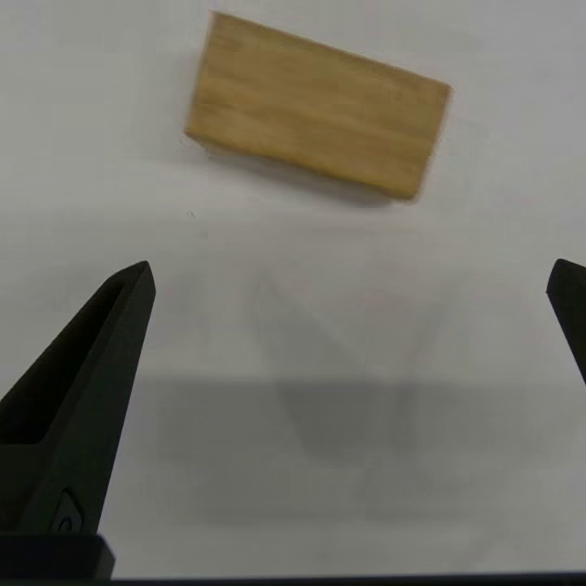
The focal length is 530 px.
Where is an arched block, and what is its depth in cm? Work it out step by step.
Location: (317, 107)
Edges: (197, 74), (436, 142)
Apparent size = √((436 − 197)² + (142 − 74)²) = 248 px
Real size ≈ 5.9 cm
Distance = focal length × real size / apparent size = 530 × 5.9 / 248 = 12.6 cm
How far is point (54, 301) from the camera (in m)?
0.161
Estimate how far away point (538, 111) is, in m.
0.159
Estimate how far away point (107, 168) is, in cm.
15.5
